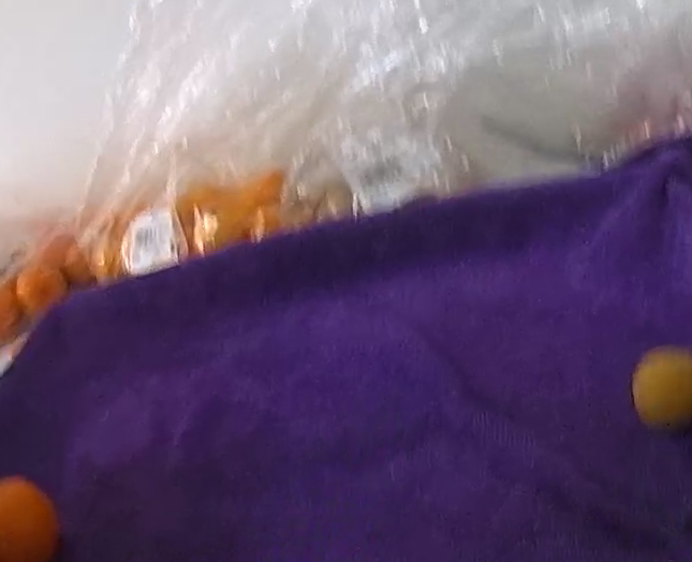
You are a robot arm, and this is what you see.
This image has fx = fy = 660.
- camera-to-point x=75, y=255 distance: 471 millimeters
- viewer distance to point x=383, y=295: 294 millimeters
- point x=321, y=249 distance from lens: 310 millimeters
